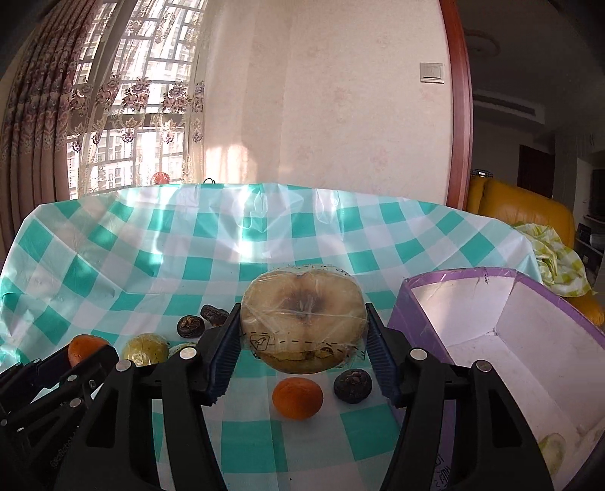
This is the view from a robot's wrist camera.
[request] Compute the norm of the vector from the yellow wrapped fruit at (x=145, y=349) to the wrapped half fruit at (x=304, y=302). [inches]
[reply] 8.8 inches
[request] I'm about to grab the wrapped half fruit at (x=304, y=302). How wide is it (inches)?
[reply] 2.2 inches
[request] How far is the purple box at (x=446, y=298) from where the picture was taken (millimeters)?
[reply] 245 millimeters
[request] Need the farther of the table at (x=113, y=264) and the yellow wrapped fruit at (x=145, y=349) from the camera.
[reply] the table
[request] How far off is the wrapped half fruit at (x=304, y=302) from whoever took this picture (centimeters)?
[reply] 10.5 centimeters
